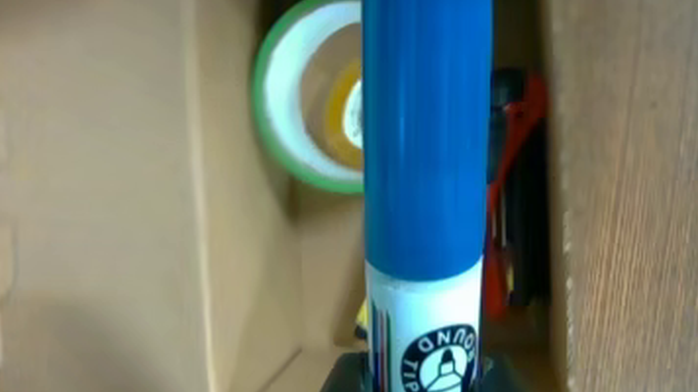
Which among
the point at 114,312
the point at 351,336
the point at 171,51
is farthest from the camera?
the point at 351,336

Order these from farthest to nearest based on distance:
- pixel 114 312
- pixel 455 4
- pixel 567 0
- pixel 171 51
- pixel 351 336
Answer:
pixel 351 336, pixel 567 0, pixel 114 312, pixel 171 51, pixel 455 4

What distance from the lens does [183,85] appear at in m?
0.25

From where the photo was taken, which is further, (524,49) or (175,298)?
(524,49)

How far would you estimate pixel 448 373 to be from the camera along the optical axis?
0.261ft

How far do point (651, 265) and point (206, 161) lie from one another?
0.709 ft

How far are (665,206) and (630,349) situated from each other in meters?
0.07

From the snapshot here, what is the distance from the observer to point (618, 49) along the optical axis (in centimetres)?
29.7

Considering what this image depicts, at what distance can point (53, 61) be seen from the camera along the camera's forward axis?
286mm

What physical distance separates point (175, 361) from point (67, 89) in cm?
12.3

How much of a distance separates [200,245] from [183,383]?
0.177 feet

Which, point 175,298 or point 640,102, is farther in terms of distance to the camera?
point 640,102

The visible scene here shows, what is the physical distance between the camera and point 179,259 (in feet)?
0.84

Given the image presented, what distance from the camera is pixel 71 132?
0.930 feet

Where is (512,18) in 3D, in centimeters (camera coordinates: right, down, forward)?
(8.2, -8.9, 30.6)

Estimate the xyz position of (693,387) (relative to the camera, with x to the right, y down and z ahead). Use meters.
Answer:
(0.172, 0.096, 0.304)

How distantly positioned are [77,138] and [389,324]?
238 mm

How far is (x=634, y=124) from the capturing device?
0.979ft

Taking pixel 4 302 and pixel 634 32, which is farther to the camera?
pixel 4 302

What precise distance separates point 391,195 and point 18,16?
0.28 metres

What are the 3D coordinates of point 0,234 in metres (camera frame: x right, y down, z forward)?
(-0.157, 0.017, 0.313)

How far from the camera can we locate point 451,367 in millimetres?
79

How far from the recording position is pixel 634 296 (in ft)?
1.01
